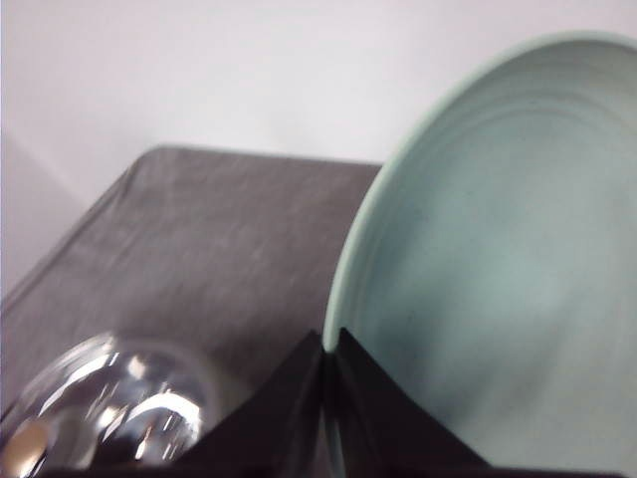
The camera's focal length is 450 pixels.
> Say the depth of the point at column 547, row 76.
14.5 centimeters or so.
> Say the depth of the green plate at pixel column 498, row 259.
18.0 centimeters or so.
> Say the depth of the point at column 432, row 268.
16.5 centimeters or so.
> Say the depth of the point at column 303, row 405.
8.6 centimeters or so.
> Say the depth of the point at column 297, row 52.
59.9 centimeters or so.
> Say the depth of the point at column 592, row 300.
19.2 centimeters or so.
